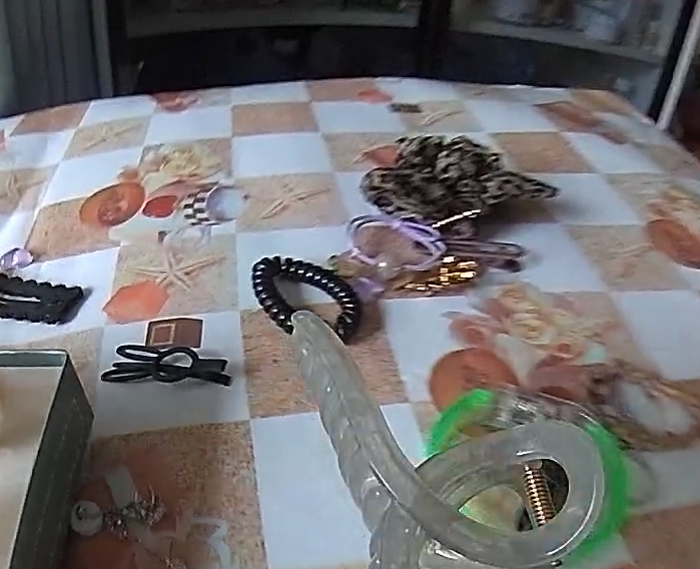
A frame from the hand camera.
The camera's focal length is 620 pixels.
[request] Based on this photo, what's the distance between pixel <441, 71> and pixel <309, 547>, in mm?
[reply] around 863 millimetres
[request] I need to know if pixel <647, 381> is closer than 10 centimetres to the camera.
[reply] no
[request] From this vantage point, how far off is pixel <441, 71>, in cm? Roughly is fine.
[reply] around 93 centimetres
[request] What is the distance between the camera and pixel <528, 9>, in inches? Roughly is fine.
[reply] around 36 inches
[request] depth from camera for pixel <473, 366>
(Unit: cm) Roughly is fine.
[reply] around 26 centimetres
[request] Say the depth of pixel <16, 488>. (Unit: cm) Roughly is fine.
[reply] around 19 centimetres
